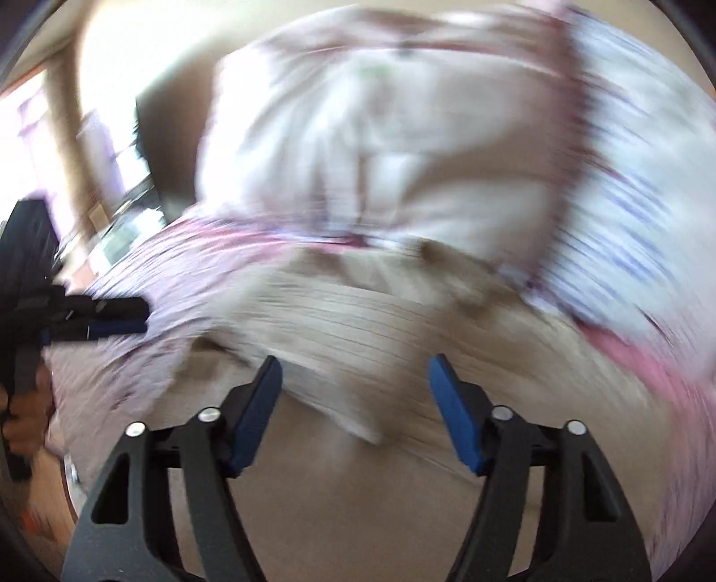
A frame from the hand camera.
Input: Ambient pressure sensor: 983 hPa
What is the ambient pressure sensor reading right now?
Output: The ambient pressure sensor reads 983 hPa.
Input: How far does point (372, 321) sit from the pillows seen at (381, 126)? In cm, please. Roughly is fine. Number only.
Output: 18
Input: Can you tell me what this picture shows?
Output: A gripper camera looks over a bed with a crumpled beige cloth and pale pillows, while another gripper is held at the left.
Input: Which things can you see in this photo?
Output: Pillows, a bed, beige cloth, black-and-blue grippers, part of a hand
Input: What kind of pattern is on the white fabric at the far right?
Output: Blurry blue markings
